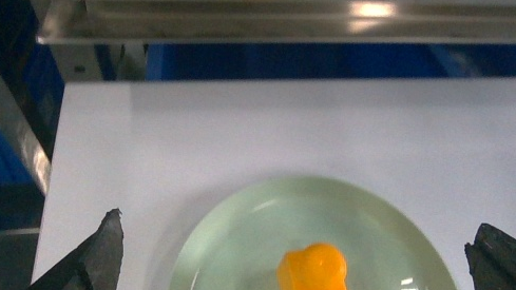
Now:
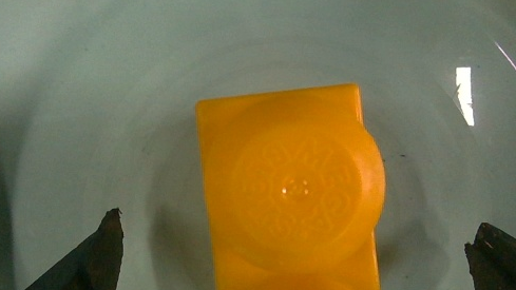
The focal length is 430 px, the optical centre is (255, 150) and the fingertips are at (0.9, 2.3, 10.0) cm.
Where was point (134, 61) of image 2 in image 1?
[248, 245]
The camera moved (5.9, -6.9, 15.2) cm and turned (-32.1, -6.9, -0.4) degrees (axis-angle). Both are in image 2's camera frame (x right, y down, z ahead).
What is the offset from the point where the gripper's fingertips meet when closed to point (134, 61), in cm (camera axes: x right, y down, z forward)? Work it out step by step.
Same point in image 1: (248, 245)
Lens distortion: small
With the camera's turn undone = (248, 245) rotated by (32.1, 6.9, 0.4) degrees = (302, -4)
Shift in x = 302 - 134 = 168 px
Pixels from centre = 302 - 255 = 47 px
Depth = (focal length * move right - pixels from centre * move ahead) / shift = (430 * 5.9 - 47 * 15.2) / 168 = (2537 - 714.4) / 168 = 1822.6 / 168 = 10.8 cm
Right of the camera = (x - centre x) * depth / focal length = (134 - 255) * 10.8 / 430 = -3.0 cm
Down from the camera = (y - centre y) * depth / focal length = (61 - 150) * 10.8 / 430 = -2.2 cm
From the fingertips = (right, down, depth) - fingertips = (-3.0, -2.2, 10.8) - (0.9, 2.3, 10.0) = (-3.9, -4.5, 0.8) cm
Would the fingertips close on that exact spot? no
